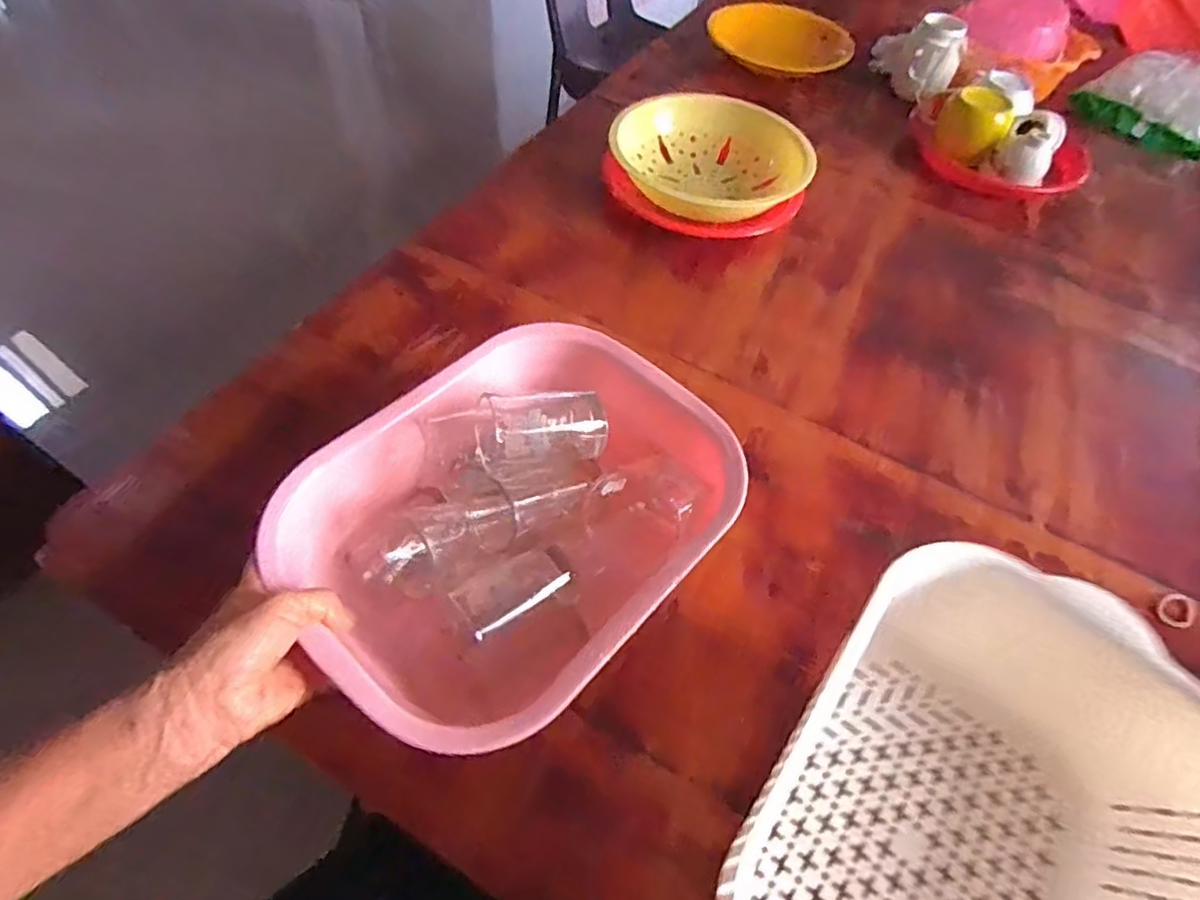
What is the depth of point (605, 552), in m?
0.38
